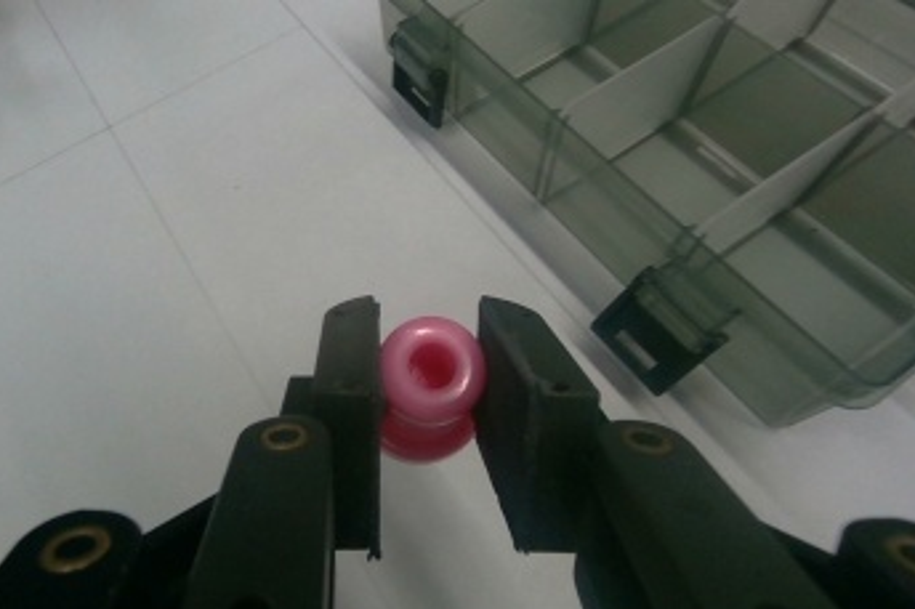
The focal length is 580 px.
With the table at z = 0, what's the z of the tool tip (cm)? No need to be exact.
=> 6
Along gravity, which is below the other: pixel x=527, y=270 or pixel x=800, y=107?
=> pixel x=527, y=270
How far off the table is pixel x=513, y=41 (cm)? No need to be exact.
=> 2
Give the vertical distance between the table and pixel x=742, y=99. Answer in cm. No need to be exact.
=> 2
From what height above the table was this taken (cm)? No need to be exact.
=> 17
